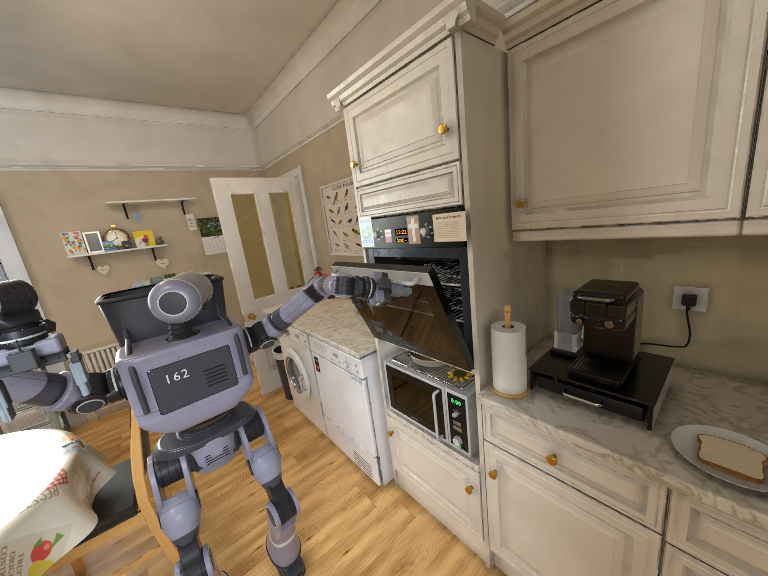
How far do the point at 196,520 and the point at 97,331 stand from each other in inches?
107.25

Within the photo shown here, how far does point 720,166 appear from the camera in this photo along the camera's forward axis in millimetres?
685

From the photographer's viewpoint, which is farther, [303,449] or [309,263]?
[309,263]

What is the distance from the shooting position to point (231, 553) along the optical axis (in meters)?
1.472

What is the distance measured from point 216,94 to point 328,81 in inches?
52.43

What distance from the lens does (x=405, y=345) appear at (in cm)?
130.3

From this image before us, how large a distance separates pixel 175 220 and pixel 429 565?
3.549 m

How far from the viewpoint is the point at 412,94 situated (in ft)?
3.240

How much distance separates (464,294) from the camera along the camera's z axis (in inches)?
41.20

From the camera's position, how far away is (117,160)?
276.7 cm

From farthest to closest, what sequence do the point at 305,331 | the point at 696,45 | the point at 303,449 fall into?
1. the point at 303,449
2. the point at 305,331
3. the point at 696,45

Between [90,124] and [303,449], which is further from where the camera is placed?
[90,124]

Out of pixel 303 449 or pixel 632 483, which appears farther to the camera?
pixel 303 449

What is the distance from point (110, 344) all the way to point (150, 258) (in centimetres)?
88.6

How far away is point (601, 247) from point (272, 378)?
282.1 centimetres

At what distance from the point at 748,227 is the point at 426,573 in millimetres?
1647

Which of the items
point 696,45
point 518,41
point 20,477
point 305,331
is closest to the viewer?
point 696,45

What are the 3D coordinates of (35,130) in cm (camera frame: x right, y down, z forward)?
(-287.0, -129.7, 243.6)

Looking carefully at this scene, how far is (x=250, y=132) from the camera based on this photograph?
11.383 ft

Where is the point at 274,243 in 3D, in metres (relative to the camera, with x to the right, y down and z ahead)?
(-1.041, -0.423, 2.812)

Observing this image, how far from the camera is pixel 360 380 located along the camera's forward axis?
156.7cm

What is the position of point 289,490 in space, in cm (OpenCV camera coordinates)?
(-39.1, 83.8, 122.4)

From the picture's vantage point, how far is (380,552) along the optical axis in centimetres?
139.3
